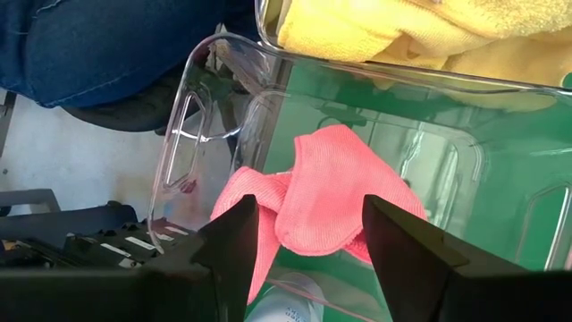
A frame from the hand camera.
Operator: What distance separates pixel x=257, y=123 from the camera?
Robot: 31.9 centimetres or so.
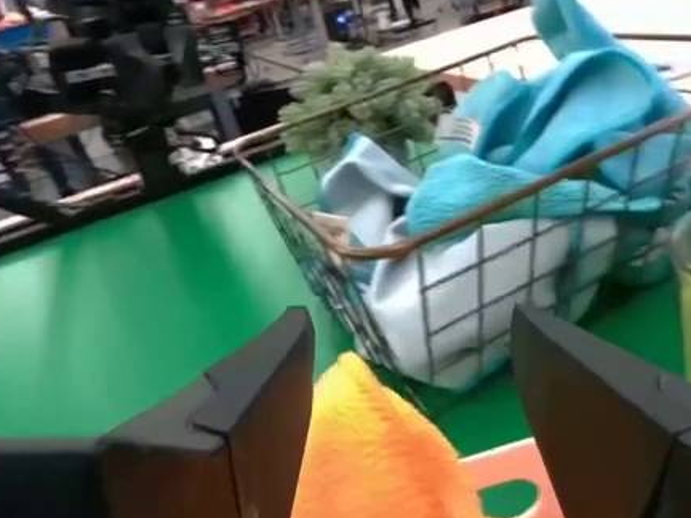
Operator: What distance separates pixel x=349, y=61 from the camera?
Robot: 47.7 centimetres or so.
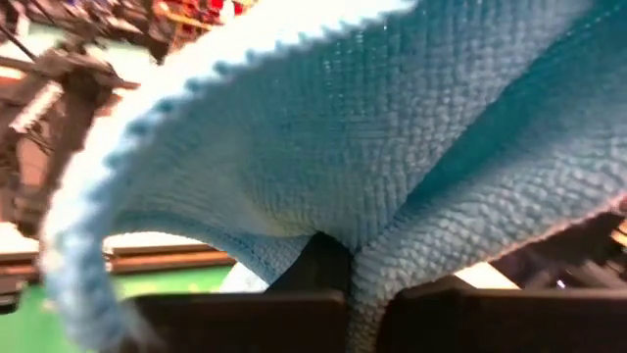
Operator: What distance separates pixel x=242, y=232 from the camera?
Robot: 9.5 centimetres or so.
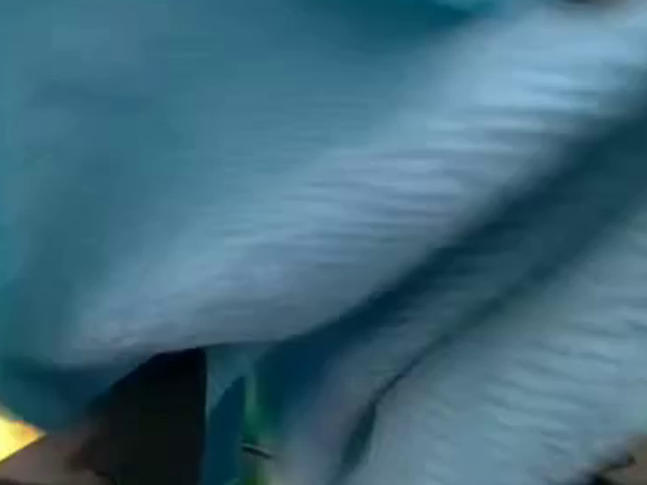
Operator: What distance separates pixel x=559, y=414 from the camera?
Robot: 6.4 centimetres or so.
